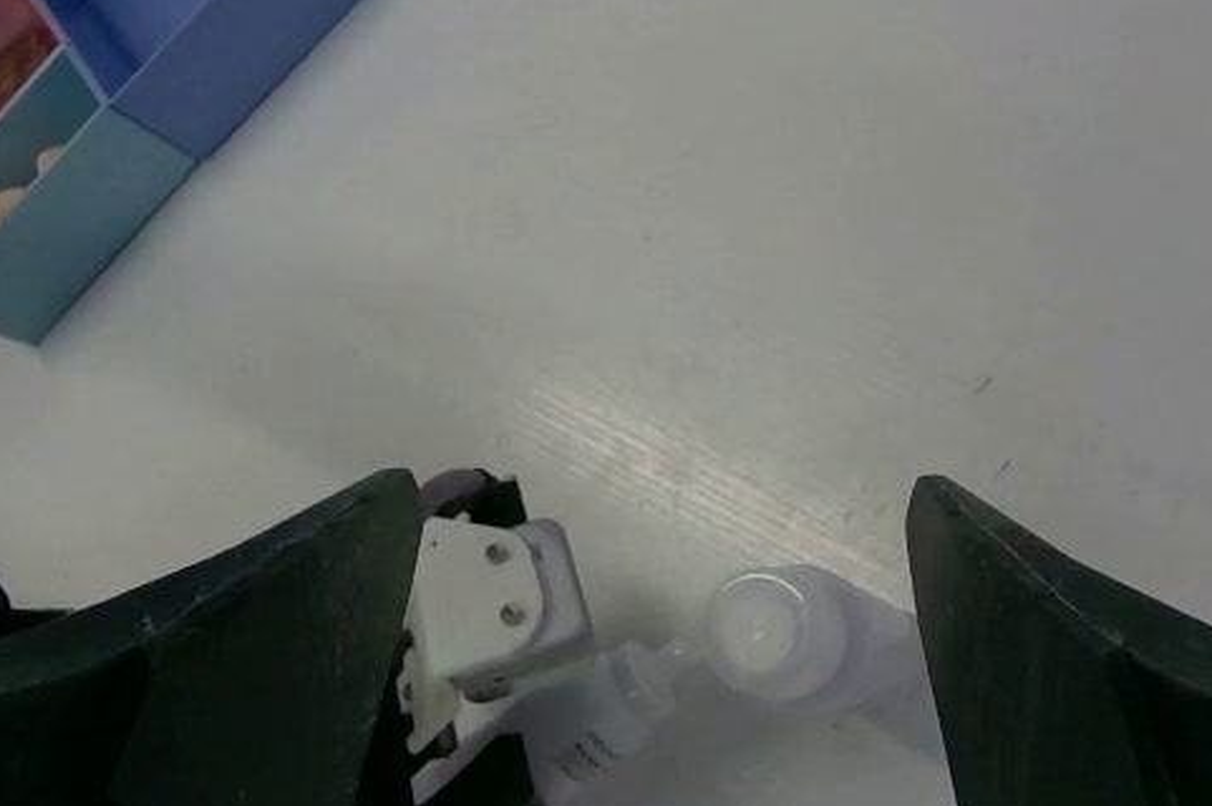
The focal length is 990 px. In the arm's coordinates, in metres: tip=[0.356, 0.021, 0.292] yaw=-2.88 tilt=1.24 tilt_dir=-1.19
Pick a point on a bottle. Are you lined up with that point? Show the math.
Bottle: pixel (807, 643)
Spot straight below the gripper: (840, 600)
Error right in the image ~ -0.008 m
Error up in the image ~ -0.011 m
Image right, in the arm's axes = (cos(yaw), sin(yaw)) = (cos(-2.88), sin(-2.88)) = (-0.966, -0.259)
Image up, in the arm's axes = (-sin(yaw), cos(yaw)) = (0.259, -0.966)
Move = error right * image right + error up * image up = -0.008 * (-0.966, -0.259) + (-0.011) * (0.259, -0.966) = (0.005, 0.013) m
Goal = tip + move = (0.356, 0.021) + (0.005, 0.013) = (0.361, 0.034) m
Length of the move = sqrt(0.005**2 + 0.013**2) = 0.014 m
Lined up (within 0.02 m)? 0.014 < 0.02, so yes
